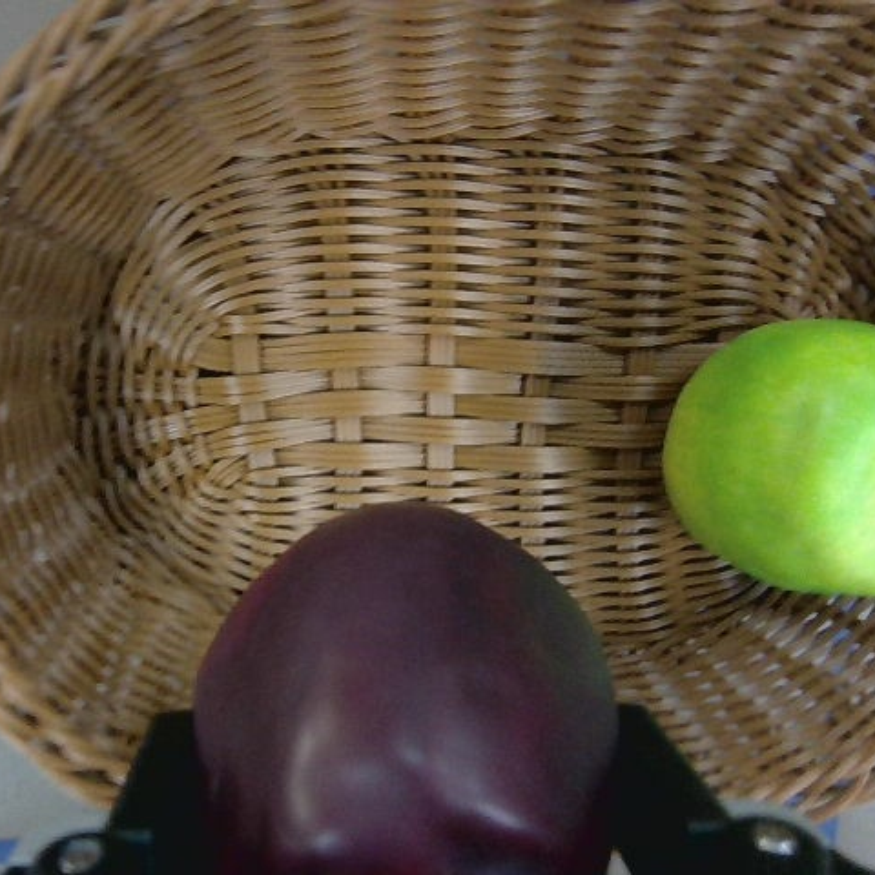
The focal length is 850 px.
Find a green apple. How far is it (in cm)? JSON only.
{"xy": [790, 432], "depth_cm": 22.4}
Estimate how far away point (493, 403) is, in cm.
27.8
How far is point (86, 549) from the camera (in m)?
0.265
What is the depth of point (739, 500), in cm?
23.6
